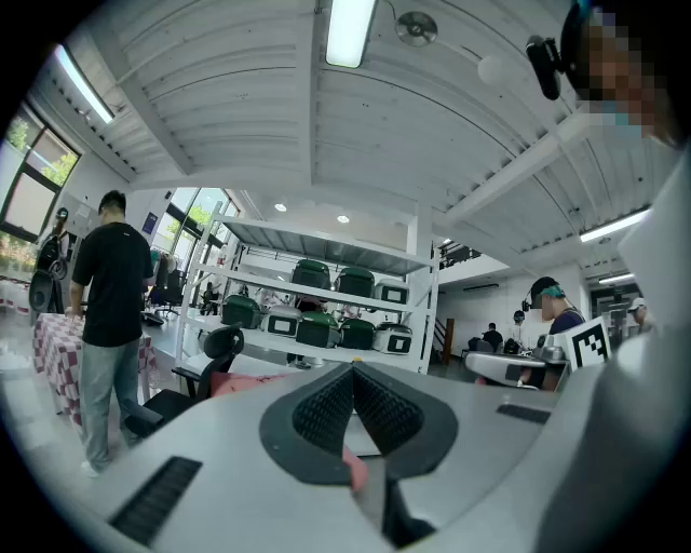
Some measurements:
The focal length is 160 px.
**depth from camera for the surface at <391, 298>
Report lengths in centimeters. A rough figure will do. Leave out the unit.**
134

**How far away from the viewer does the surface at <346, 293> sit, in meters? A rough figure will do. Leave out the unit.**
1.22

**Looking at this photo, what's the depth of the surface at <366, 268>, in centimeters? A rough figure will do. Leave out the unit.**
177

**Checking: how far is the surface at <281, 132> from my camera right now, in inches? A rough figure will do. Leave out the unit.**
47

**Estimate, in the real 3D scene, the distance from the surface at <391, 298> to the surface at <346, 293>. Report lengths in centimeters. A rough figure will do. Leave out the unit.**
40

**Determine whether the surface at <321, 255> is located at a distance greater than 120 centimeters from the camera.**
yes

